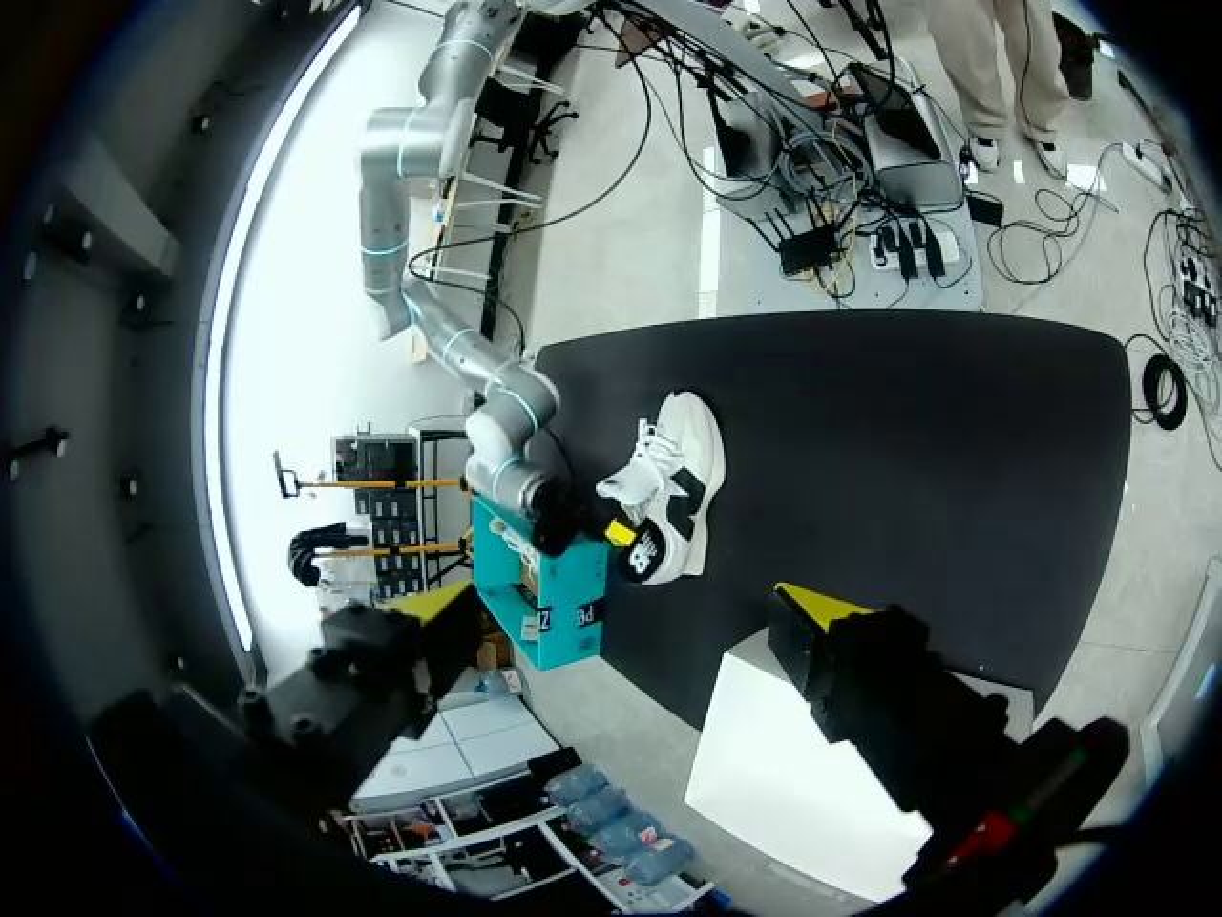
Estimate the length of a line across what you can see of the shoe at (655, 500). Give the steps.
Actual size ≈ 28.4 cm
Endpoints: (637, 581), (681, 391)
Size in the image = sqrt((681 - 637)^2 + (581 - 391)^2) = 195 px
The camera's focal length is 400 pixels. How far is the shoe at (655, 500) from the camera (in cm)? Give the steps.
Distance from the camera = focal length * actual size / size in the image = 400 * 28.4 / 195 = 58.3 cm
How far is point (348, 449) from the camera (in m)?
2.50
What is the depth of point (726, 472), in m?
0.57
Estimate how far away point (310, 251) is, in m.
2.31
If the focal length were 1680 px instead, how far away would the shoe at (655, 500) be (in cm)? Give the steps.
Distance from the camera = focal length * actual size / size in the image = 1680 * 28.4 / 195 = 244.7 cm
